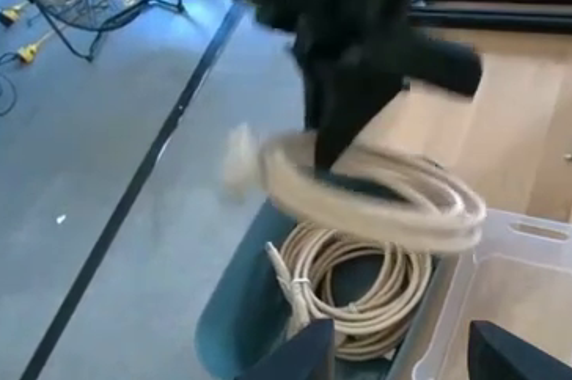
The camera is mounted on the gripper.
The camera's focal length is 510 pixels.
In this image, the teal bin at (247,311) sits on the gripper's left.
The approach depth from the fingertips to the teal bin is about 39.0 centimeters.
